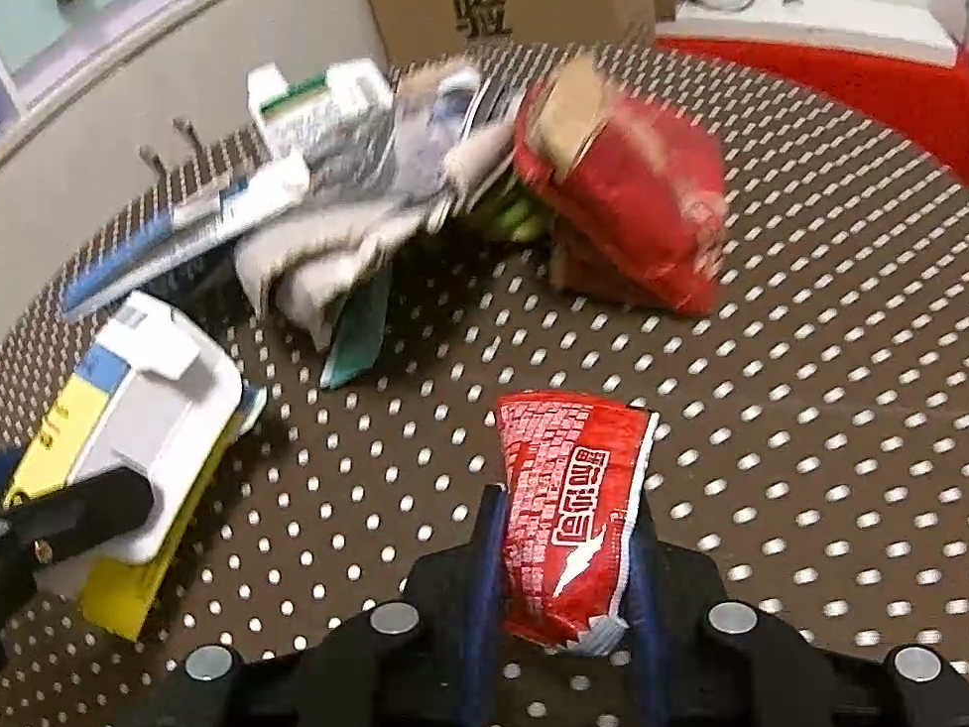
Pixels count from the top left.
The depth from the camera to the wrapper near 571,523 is 4.0in.
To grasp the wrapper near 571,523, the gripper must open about 0.9in.
